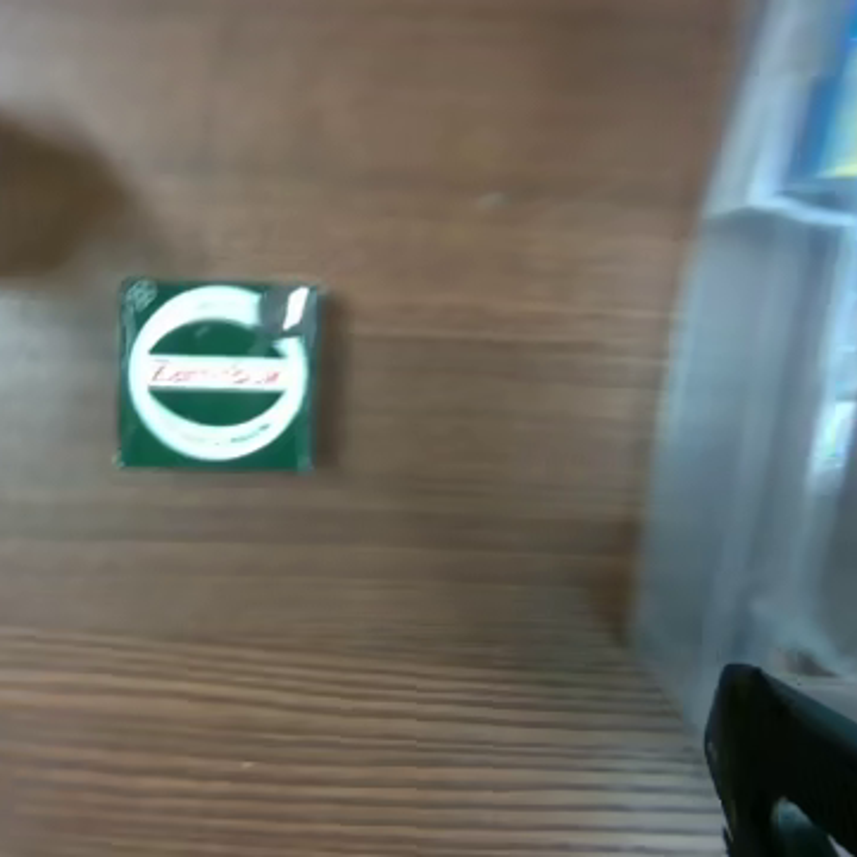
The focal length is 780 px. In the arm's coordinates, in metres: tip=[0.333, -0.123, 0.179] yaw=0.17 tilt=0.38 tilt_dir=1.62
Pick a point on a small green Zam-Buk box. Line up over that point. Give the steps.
Small green Zam-Buk box: at (215, 336)
Spot straight below the gripper: (316, 481)
Gap right in the picture ~ -0.033 m
Gap up in the picture ~ 0.050 m
Picture right, in the arm's axes = (cos(yaw), sin(yaw)) = (cos(0.17), sin(0.17)) = (0.986, 0.169)
Picture up, in the arm's axes = (-sin(yaw), cos(yaw)) = (-0.169, 0.986)
Move = gap right * picture right + gap up * picture up = -0.033 * (0.986, 0.169) + 0.050 * (-0.169, 0.986) = (-0.041, 0.044) m
New position = tip + move = (0.333, -0.123) + (-0.041, 0.044) = (0.292, -0.079) m
Length of the move = sqrt((-0.041)**2 + 0.044**2) = 0.060 m
Lined up before the move (within 0.02 m)? 0.060 >= 0.02, so no
